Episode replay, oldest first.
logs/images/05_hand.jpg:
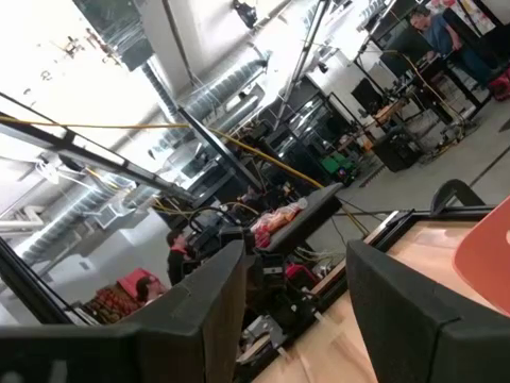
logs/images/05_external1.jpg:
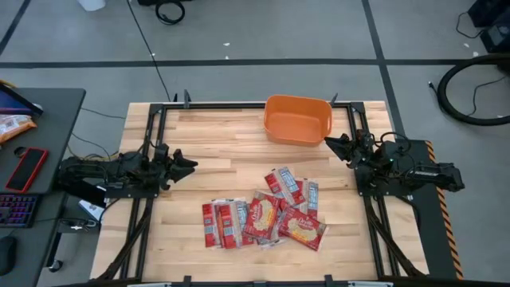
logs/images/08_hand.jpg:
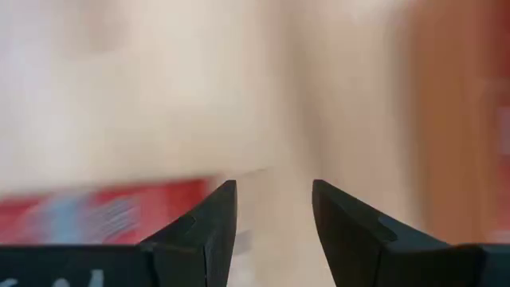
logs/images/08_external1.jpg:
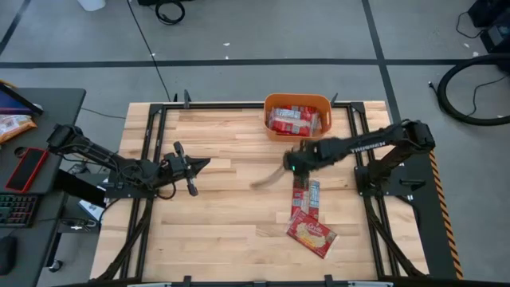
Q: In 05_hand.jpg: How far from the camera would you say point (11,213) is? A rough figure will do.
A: 3.9 m
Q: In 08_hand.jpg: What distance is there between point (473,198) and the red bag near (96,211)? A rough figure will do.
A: 0.3 m
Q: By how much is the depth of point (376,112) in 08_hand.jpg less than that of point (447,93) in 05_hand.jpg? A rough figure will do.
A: 3.7 m
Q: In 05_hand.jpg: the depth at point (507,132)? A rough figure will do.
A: 3.1 m
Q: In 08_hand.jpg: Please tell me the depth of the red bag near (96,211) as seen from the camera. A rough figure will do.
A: 0.2 m
